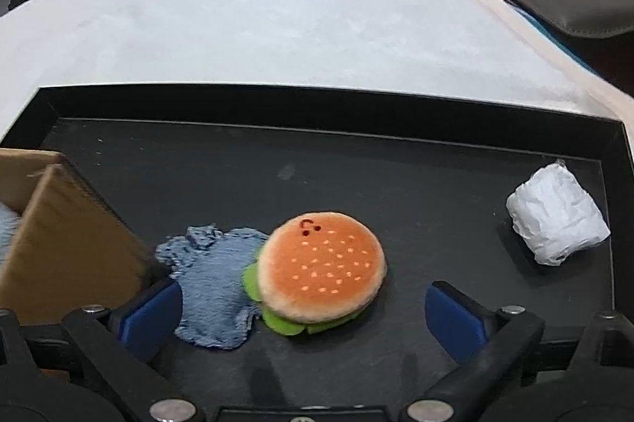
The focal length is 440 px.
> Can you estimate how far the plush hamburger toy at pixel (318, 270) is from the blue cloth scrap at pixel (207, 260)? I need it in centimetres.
6.0 centimetres.
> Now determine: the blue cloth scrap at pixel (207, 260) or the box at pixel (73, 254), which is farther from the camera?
The blue cloth scrap.
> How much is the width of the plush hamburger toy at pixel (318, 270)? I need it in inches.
2.4 inches.
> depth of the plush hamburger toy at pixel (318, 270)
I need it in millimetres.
182 millimetres.
